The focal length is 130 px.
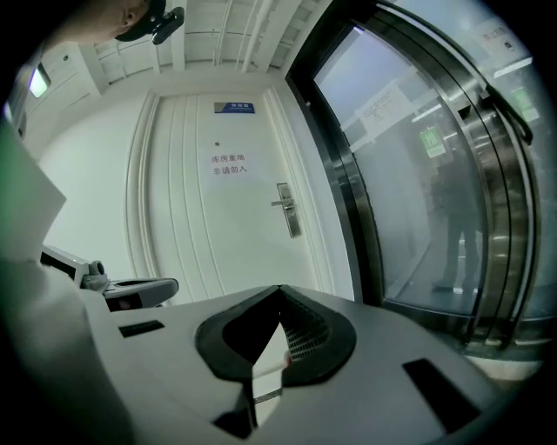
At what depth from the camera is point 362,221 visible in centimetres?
82.3

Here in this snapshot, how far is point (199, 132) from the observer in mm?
620

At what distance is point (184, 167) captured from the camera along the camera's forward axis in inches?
22.56

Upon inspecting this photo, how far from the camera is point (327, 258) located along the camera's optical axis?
762 millimetres

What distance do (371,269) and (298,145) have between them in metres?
1.024

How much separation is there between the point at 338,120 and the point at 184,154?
1039mm

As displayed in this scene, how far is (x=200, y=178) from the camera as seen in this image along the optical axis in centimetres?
60.2

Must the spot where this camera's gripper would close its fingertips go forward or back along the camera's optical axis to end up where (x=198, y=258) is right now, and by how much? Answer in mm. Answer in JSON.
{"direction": "forward", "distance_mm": 446}

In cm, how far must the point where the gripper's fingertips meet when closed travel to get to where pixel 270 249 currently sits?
59.5

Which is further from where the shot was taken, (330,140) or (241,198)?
(330,140)

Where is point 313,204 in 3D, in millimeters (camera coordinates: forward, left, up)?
(777, -200, 95)

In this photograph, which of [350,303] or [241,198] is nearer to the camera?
[350,303]

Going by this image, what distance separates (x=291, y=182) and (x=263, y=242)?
0.391 m

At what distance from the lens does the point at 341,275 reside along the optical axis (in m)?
0.801

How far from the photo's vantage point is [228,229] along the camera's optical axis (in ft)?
2.051

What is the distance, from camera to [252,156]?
28.56 inches

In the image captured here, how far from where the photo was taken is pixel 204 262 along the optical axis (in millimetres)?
559

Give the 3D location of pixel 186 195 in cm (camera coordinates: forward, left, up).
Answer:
(56.7, 46.8, 12.1)

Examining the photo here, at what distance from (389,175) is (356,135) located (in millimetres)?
342

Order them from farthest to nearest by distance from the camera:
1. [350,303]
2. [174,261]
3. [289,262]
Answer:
[289,262]
[174,261]
[350,303]

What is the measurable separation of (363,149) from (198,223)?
103.7cm

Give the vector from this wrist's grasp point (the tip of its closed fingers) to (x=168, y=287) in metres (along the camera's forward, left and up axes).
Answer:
(0.033, 0.151, -0.041)

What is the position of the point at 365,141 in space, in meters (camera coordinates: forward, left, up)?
(0.663, -0.526, 0.494)

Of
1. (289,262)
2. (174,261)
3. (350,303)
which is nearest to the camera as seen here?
(350,303)

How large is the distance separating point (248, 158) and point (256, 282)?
694 millimetres

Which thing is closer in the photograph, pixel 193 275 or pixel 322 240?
pixel 193 275

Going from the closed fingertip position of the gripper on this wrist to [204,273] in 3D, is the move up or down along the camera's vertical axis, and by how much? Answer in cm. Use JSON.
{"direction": "down", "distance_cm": 20.2}
